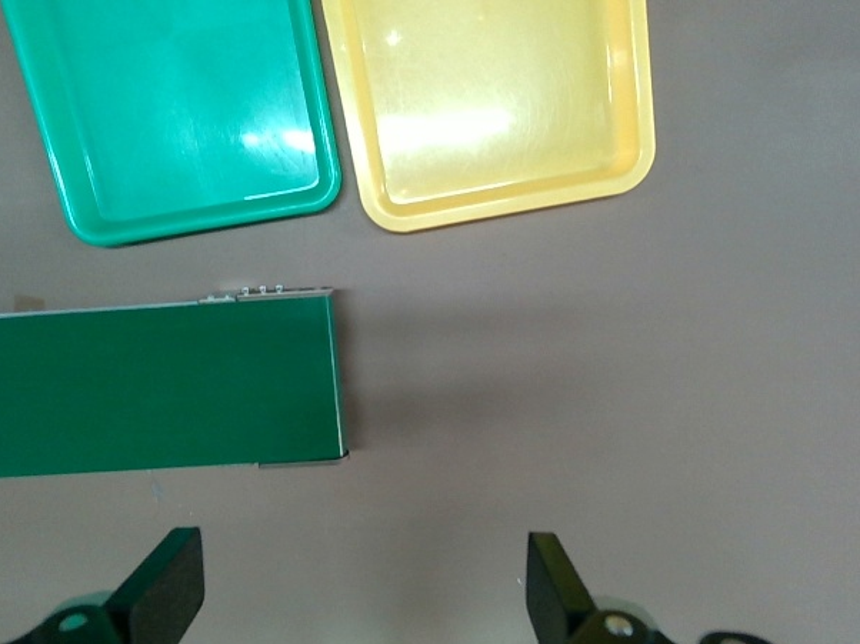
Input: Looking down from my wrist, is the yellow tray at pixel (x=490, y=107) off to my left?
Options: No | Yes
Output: No
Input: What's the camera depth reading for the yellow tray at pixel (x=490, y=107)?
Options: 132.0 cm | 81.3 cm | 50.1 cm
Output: 50.1 cm
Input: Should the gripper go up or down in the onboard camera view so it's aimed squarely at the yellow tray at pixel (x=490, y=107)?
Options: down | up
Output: up
